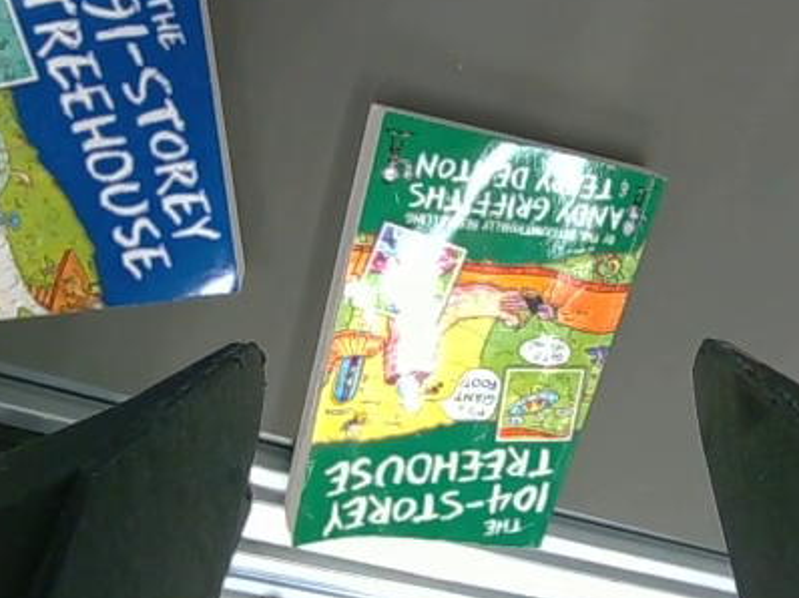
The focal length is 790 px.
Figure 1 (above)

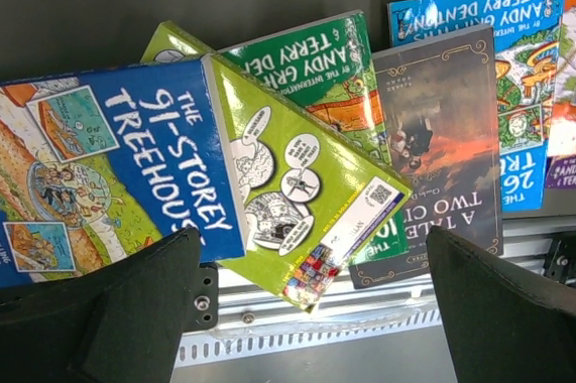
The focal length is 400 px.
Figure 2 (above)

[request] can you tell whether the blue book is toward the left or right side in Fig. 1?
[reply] Left.
